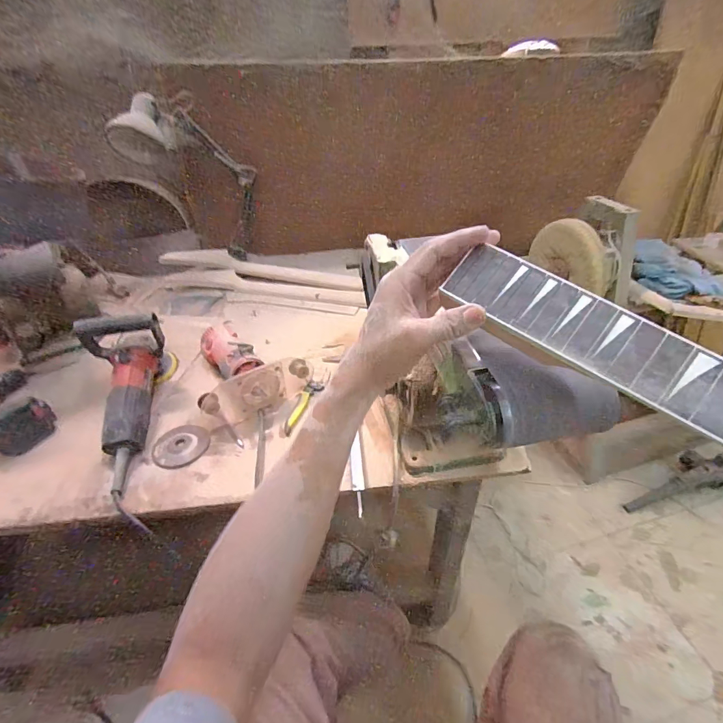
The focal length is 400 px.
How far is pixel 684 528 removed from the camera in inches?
51.45

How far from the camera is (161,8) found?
94.7cm

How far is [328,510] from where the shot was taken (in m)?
0.333

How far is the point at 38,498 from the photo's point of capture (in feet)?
1.920

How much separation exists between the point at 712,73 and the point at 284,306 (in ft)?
5.284

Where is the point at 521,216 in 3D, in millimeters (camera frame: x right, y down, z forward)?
(516, -467, 1291)

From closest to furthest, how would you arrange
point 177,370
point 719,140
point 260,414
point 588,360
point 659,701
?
point 588,360
point 260,414
point 177,370
point 659,701
point 719,140

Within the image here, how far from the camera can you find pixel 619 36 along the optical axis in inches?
47.09

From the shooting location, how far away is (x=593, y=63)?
1.037m

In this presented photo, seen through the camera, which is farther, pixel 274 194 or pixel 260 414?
pixel 274 194

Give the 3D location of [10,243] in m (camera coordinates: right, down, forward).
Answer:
(-0.575, -0.193, 0.657)

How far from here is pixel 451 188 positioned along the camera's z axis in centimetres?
122.3

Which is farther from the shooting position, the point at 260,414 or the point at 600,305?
the point at 260,414

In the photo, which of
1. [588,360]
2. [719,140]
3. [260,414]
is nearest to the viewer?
[588,360]

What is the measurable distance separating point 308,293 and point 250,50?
0.661m

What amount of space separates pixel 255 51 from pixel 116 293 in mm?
728

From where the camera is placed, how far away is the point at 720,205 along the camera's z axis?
147.6cm

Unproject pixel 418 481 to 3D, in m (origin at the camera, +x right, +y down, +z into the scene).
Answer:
(0.084, 0.179, 0.593)

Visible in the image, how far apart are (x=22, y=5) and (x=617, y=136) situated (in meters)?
1.459

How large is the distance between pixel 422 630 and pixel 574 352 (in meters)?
0.867

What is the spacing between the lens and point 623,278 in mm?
1071

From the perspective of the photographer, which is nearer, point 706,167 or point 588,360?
point 588,360

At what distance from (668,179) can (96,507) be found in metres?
2.021
